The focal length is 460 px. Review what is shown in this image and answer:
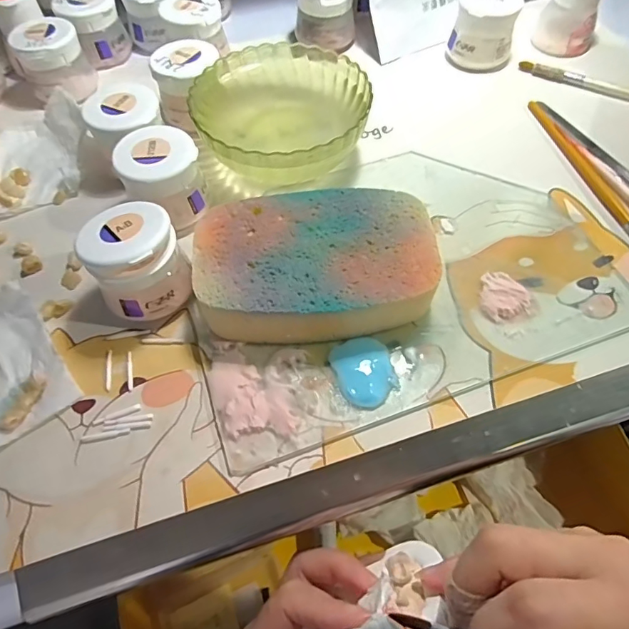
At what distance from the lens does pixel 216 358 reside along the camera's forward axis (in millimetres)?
262

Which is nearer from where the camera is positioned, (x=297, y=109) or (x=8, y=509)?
(x=8, y=509)

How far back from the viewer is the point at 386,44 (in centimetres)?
40.9

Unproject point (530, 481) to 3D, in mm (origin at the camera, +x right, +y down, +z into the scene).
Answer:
(192, 148, 408)

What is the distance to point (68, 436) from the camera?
9.52 inches

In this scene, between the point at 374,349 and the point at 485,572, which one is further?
the point at 374,349

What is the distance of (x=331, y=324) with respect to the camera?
0.844 ft

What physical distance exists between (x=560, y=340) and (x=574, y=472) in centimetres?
21.0

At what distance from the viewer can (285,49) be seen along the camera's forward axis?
348 mm

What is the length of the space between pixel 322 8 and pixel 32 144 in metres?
0.264

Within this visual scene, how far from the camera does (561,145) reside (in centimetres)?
35.4

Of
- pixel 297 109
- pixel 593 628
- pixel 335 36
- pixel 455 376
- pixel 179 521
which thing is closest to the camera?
pixel 593 628

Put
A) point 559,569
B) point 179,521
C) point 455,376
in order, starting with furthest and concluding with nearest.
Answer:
point 455,376
point 179,521
point 559,569

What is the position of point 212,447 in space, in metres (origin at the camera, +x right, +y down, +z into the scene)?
(-0.053, 0.069, 0.237)

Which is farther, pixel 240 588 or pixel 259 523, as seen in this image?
pixel 240 588

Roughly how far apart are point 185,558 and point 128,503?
39 mm

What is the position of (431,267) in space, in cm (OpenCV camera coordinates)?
(6.4, -2.6, 25.1)

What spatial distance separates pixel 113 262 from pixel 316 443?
0.455ft

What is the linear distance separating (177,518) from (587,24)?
0.495m

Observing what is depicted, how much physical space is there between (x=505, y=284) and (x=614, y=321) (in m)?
0.065

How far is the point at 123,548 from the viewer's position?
0.719 feet

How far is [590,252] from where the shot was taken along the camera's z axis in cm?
29.7

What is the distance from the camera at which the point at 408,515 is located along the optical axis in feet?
1.264
